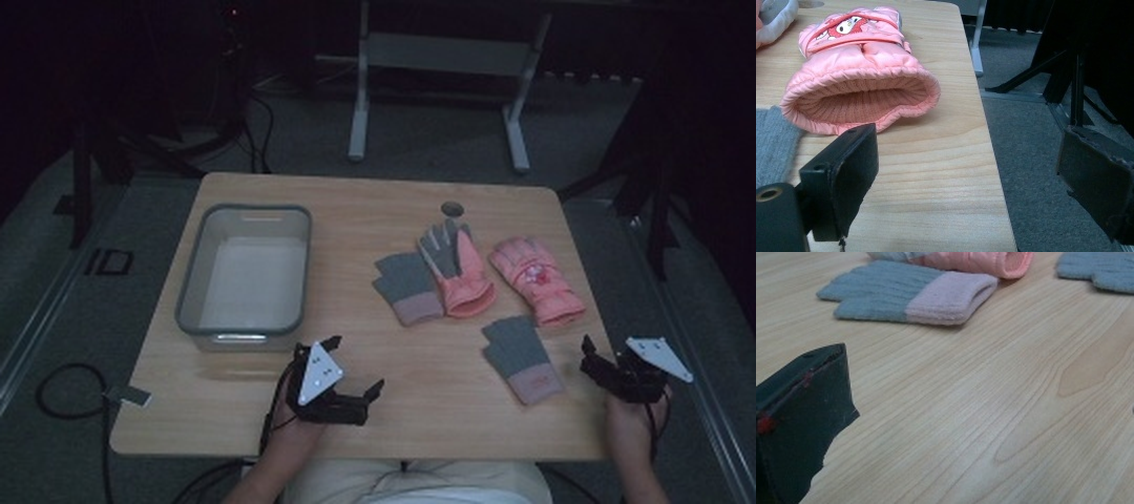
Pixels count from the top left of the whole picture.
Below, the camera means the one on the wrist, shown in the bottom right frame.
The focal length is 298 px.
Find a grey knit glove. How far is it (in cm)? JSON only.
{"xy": [908, 290], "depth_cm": 26.1}
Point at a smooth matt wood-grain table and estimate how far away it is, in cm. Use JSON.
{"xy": [1018, 388], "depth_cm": 18.0}
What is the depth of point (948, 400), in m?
0.173
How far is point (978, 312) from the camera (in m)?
0.254
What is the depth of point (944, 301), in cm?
23.8
